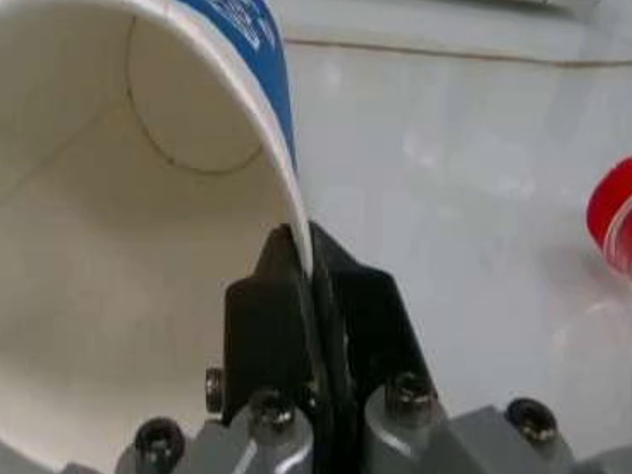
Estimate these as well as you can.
### What is the depth value of the spot at pixel 546,35 (cm)? Leave out the unit.
35.3

### how far the spot at pixel 546,35 from the spot at pixel 589,280
(Unit: cm) Leave out the unit.
17.3

### How far is the spot at pixel 510,234 from me, looking through this camera (cm)? Leave out the unit.
22.8

### How far is the spot at pixel 481,48 to the spot at pixel 272,352 (cm)? Leave out the unit.
26.3

### Is the spot at pixel 383,464 in excess of 17 cm from the lens?
no

### From this vantage point, how far off is the spot at pixel 481,48 (cm)? Leave out the unit.
32.6

